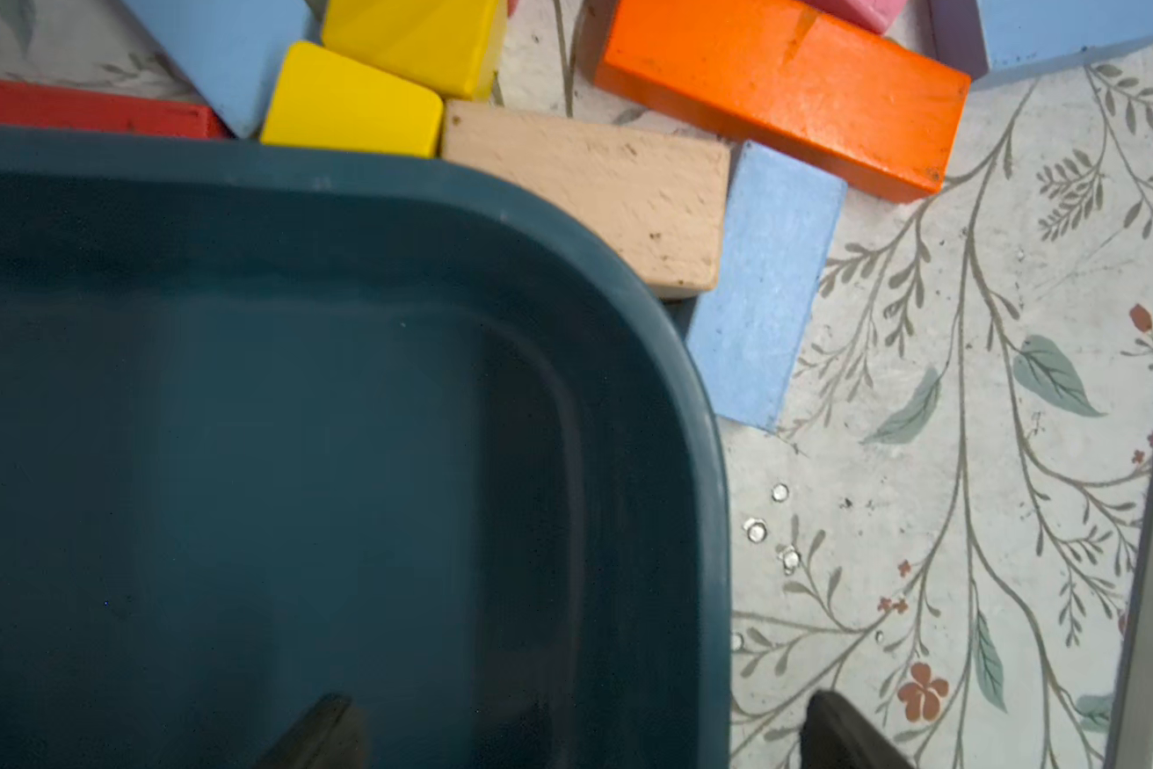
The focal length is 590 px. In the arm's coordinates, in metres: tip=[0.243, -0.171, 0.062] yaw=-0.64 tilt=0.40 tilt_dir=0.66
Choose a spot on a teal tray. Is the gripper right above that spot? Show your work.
Teal tray: pixel (249, 429)
Spot straight below the gripper: (575, 585)
Error right in the picture ≈ -0.074 m
Error up in the picture ≈ 0.039 m
Picture right, in the arm's axes = (cos(yaw), sin(yaw)) = (cos(-0.64), sin(-0.64)) = (0.802, -0.597)
Picture up, in the arm's axes = (-sin(yaw), cos(yaw)) = (0.597, 0.802)
Move = error right * picture right + error up * picture up = -0.074 * (0.802, -0.597) + 0.039 * (0.597, 0.802) = (-0.036, 0.075) m
Goal = tip + move = (0.243, -0.171) + (-0.036, 0.075) = (0.207, -0.096) m
Length of the move = sqrt((-0.036)^2 + 0.075^2) = 0.083 m
Lined up (within 0.02 m)? 0.083 >= 0.02, so no
